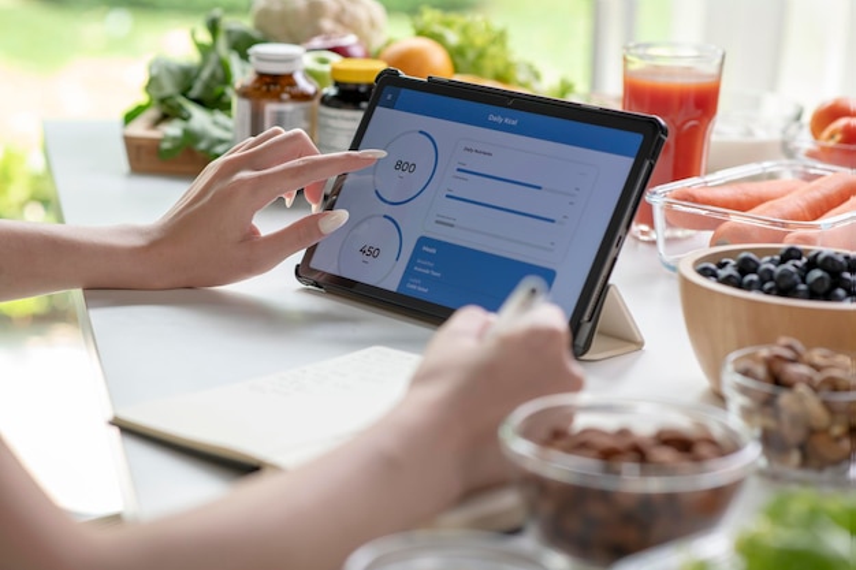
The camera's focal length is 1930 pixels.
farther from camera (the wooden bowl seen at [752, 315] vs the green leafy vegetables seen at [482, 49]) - the green leafy vegetables
